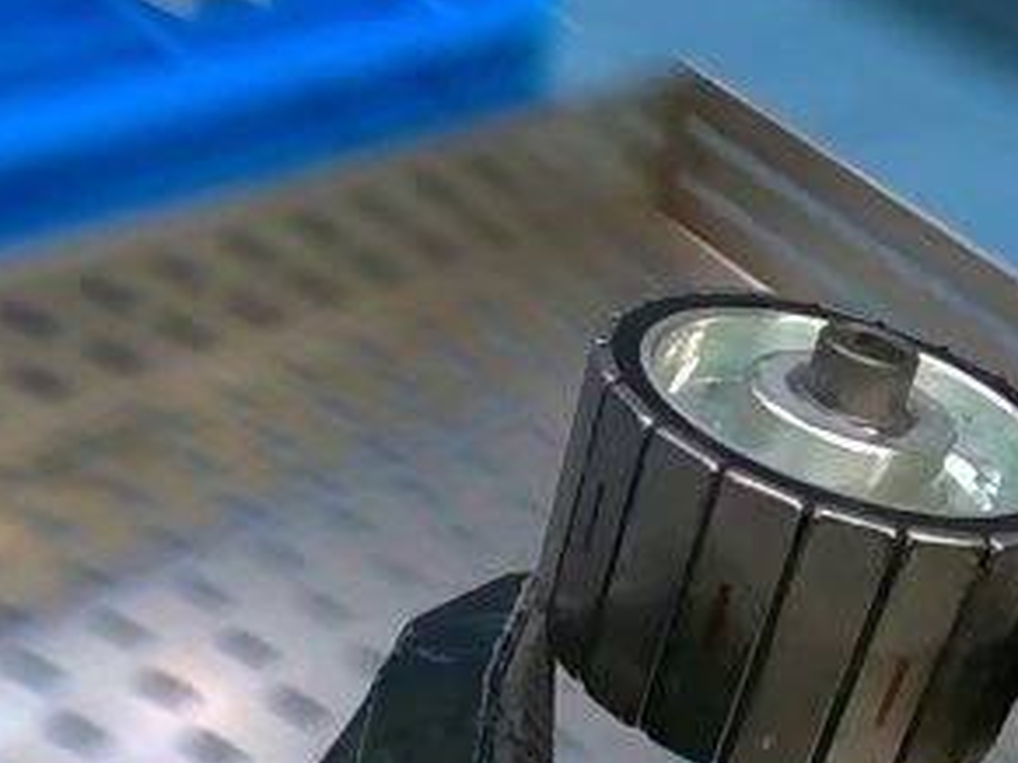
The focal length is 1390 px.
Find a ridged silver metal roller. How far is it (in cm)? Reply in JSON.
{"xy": [823, 530], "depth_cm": 8.1}
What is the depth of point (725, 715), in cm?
8.8
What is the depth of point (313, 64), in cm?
26.2
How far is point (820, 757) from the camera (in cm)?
8.8
